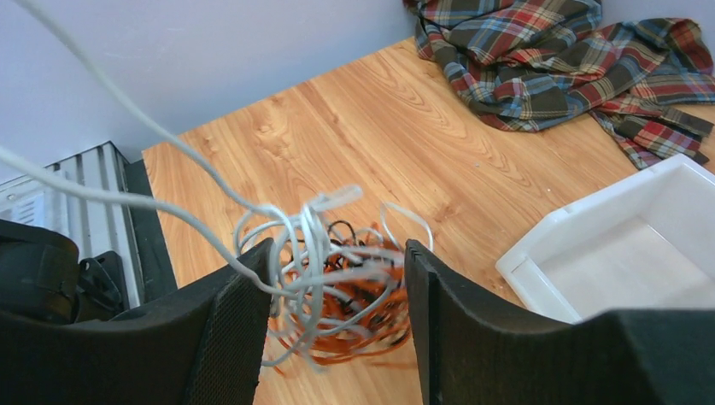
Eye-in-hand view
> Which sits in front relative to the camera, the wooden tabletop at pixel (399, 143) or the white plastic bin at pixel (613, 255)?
The white plastic bin.
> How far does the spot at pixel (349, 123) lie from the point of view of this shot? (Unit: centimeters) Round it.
51 cm.
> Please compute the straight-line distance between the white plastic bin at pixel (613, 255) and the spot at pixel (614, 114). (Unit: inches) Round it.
8 in.
